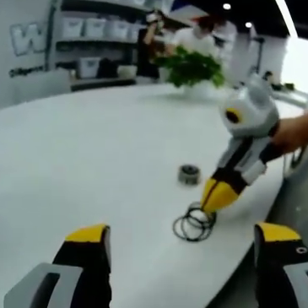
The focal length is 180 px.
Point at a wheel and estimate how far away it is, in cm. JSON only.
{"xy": [189, 175], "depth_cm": 31.9}
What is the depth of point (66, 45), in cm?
180.7
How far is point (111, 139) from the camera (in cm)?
45.3
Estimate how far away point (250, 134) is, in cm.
24.6
